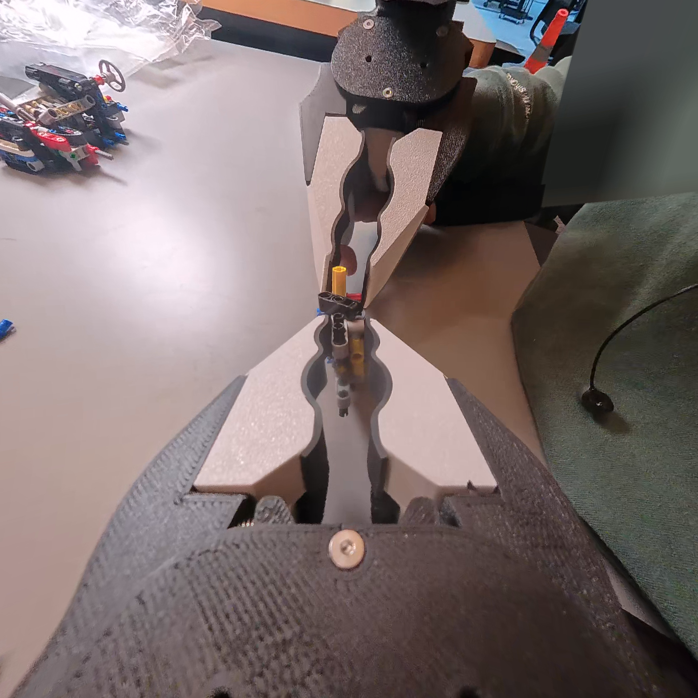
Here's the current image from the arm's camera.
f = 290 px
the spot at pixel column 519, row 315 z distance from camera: 0.234 metres
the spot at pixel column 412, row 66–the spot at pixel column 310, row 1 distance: 0.481 metres
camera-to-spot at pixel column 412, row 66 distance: 0.158 metres
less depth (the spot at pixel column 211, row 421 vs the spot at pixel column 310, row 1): the spot at pixel column 211, row 421
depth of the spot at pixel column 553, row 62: 1.394 metres
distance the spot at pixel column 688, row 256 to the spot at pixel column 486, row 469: 0.173 metres
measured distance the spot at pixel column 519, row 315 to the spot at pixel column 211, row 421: 0.238 metres
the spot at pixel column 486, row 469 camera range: 0.068 metres
